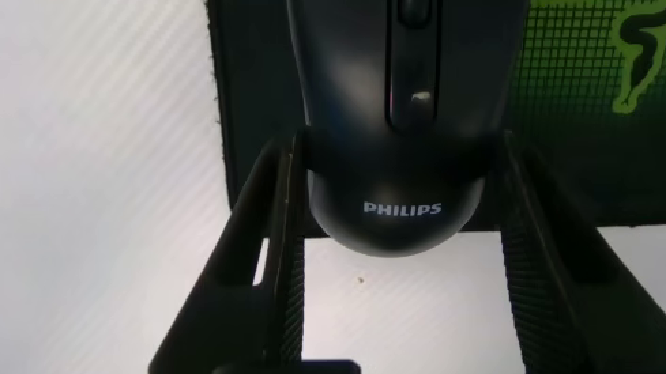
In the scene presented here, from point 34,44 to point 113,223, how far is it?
0.241ft

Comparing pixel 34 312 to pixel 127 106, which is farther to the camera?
pixel 34 312

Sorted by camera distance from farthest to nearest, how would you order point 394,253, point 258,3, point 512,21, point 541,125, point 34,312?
point 34,312 → point 541,125 → point 258,3 → point 394,253 → point 512,21

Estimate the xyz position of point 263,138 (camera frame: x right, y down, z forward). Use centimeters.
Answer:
(-2.7, -1.9, 17.2)

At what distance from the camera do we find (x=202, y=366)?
2.79 inches

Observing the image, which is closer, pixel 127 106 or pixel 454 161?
pixel 454 161

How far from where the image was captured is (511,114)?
0.555 feet

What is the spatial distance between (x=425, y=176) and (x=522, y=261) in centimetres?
3.0

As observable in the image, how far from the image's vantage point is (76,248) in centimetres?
19.3

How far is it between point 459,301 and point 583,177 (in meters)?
0.080

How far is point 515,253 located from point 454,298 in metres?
0.115

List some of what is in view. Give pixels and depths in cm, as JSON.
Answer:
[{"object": "glossy black mouse", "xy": [391, 42], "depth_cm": 9.7}, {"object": "white table", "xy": [71, 123], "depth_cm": 17.0}]

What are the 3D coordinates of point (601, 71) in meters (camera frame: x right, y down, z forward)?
(0.105, -0.045, 0.162)

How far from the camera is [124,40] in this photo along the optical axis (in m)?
0.157

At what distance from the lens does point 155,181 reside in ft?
0.593

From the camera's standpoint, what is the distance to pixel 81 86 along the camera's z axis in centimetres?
16.4

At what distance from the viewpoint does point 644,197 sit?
0.613 feet

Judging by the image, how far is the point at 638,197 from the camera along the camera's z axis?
0.187 meters
